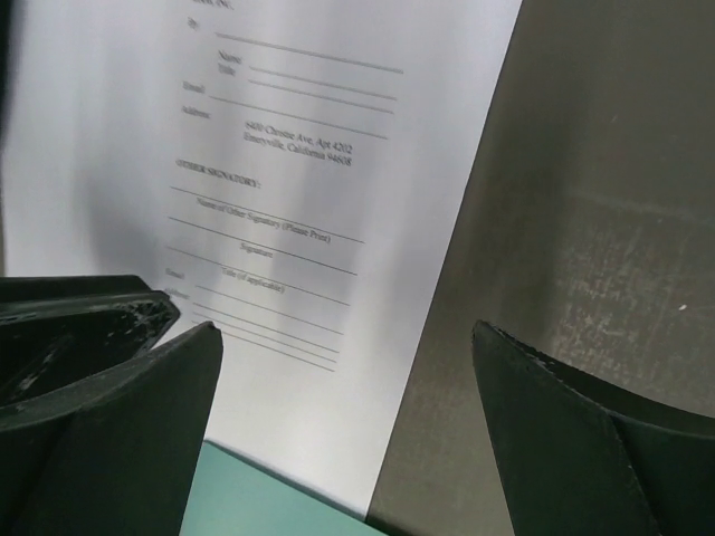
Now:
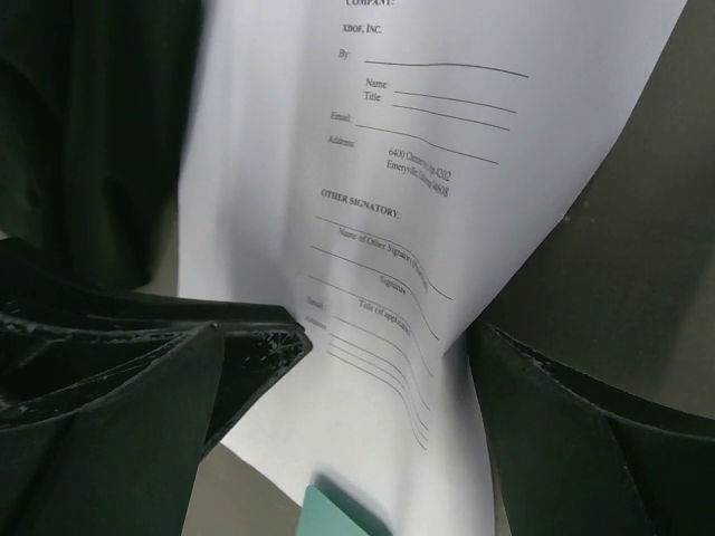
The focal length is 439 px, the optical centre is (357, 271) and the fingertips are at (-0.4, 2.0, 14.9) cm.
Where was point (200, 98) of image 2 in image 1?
[20, 62]
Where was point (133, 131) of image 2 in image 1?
out of view
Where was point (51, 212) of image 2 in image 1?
out of view
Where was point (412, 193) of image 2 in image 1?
[275, 164]
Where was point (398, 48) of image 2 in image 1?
[250, 26]
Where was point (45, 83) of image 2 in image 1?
out of view
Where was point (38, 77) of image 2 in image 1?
out of view
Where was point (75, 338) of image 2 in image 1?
out of view
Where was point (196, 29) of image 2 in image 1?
out of view
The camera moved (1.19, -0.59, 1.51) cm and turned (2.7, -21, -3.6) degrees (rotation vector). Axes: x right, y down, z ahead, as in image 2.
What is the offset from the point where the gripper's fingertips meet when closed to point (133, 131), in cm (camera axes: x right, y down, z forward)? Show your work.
In image 1: out of view, so can't triangulate
Estimated depth ≈ 22.4 cm
Right of the camera ≈ -11.6 cm
Down from the camera ≈ -7.3 cm
Offset = (right, down, depth) - fingertips = (-11.6, -7.3, 22.4) - (-0.4, 2.0, 14.9) = (-11.2, -9.3, 7.5) cm
Between the fingers? no
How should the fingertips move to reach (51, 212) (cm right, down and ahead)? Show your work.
In image 1: out of view, so can't triangulate
Estimated depth ≈ 24.4 cm
Right of the camera ≈ -17.2 cm
Down from the camera ≈ -3.3 cm
Offset = (right, down, depth) - fingertips = (-17.2, -3.3, 24.4) - (-0.4, 2.0, 14.9) = (-16.8, -5.3, 9.5) cm
Between the fingers? no
